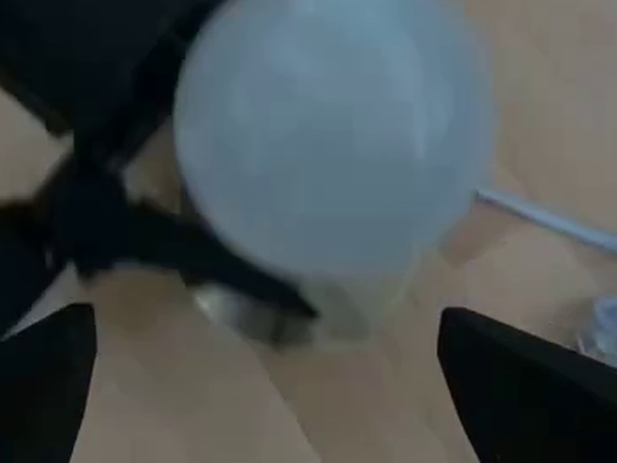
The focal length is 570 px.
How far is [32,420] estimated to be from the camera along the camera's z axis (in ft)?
0.228

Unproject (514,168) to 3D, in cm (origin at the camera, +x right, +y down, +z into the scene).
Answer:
(8.3, -2.6, 24.8)

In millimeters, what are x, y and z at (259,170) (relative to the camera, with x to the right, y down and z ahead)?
(-8, -10, 95)

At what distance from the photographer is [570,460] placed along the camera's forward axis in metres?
0.078

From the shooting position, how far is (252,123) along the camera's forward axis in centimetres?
9.4

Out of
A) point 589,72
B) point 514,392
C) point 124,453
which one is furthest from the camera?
point 589,72

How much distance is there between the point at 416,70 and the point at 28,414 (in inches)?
3.04

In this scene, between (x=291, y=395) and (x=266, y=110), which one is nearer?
(x=266, y=110)

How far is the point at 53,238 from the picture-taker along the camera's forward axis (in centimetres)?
14.8

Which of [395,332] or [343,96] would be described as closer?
[343,96]

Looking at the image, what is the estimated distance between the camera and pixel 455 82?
99 mm

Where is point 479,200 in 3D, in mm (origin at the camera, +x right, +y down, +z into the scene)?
(68, -13, 246)

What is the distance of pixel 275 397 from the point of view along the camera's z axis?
22.8 centimetres

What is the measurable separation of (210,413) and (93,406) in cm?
4.9

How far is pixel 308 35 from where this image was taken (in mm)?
92

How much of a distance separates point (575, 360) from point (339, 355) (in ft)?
0.494

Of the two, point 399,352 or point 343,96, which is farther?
point 399,352

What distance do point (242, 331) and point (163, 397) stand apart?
1.65 inches

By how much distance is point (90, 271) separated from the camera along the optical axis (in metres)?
0.160

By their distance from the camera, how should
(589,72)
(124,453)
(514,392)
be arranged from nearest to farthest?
(514,392), (124,453), (589,72)

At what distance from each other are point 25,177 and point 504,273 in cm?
20.7

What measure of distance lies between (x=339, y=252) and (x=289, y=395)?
14.1cm

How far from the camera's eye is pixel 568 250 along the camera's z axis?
0.797 ft
